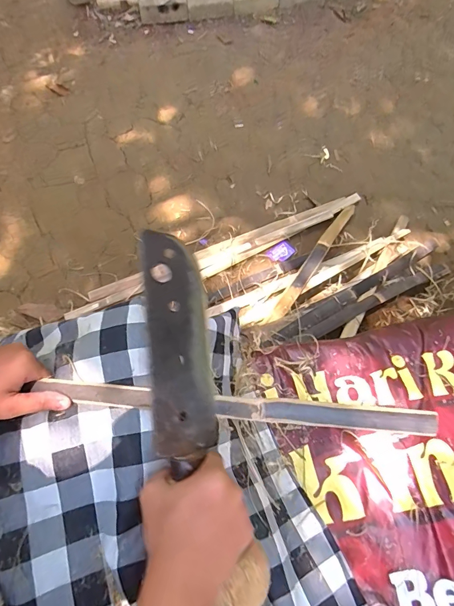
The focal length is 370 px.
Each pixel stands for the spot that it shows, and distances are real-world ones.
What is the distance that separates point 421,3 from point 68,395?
87.85 inches

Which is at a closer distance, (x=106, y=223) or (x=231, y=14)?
(x=106, y=223)

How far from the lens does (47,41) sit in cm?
160.3

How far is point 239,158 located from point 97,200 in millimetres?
535

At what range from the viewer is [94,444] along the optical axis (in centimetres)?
36.9

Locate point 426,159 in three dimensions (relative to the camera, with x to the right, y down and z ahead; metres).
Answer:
(0.700, -0.503, 1.305)

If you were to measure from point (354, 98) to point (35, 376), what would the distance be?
1557mm

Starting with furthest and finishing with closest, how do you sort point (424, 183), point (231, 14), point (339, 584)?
1. point (231, 14)
2. point (424, 183)
3. point (339, 584)

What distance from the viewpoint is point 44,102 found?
4.940 ft

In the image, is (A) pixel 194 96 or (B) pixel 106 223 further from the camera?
(A) pixel 194 96

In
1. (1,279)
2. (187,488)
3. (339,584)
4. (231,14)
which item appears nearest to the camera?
(187,488)

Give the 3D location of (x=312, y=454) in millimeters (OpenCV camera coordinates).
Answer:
(126, 222, 547)

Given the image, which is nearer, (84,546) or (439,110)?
(84,546)

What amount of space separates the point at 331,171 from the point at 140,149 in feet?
2.302

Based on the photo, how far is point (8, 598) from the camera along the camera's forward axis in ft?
1.059

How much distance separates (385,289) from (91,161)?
1.105m

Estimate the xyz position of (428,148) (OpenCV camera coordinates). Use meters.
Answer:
(0.714, -0.550, 1.324)

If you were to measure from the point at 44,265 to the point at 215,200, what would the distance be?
1.962ft

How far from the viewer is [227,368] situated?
53.0cm

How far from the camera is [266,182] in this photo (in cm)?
131.7

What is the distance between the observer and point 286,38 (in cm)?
161.0

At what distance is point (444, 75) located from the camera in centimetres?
150.4

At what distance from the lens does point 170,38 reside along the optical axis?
160.0 centimetres
